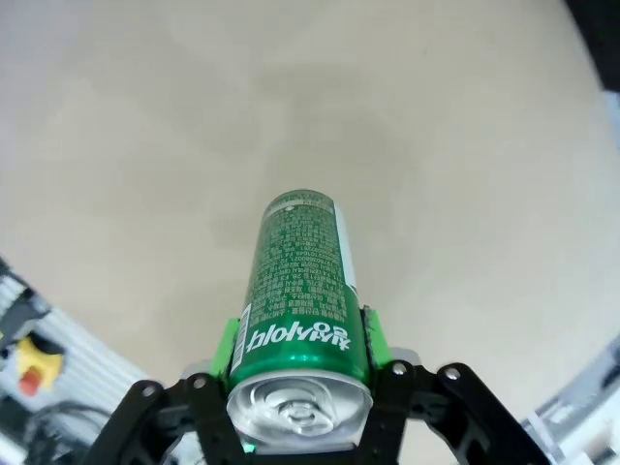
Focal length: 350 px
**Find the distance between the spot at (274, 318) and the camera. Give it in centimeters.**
11.3 centimeters

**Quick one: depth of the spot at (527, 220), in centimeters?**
32.0 centimeters

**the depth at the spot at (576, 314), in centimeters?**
41.0 centimeters

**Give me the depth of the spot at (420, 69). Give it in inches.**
9.7 inches

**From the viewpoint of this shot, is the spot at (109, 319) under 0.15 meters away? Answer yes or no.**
No

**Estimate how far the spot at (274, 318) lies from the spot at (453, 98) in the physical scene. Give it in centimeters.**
24.4 centimeters

